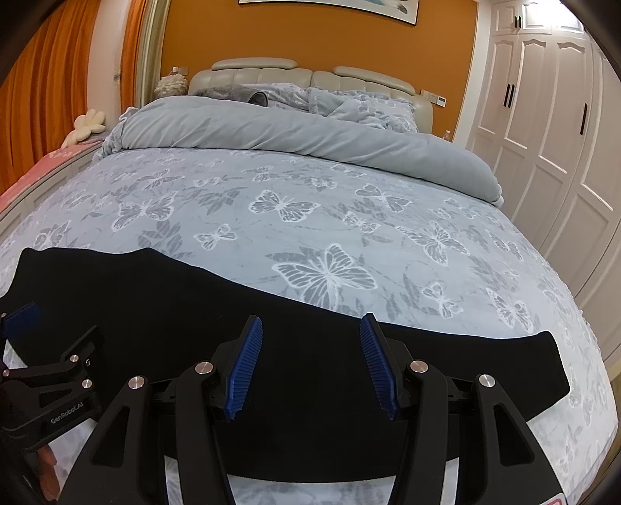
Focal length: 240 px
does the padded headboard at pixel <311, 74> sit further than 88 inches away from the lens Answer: No
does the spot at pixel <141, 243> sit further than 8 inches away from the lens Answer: Yes
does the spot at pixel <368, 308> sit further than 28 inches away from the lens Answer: No
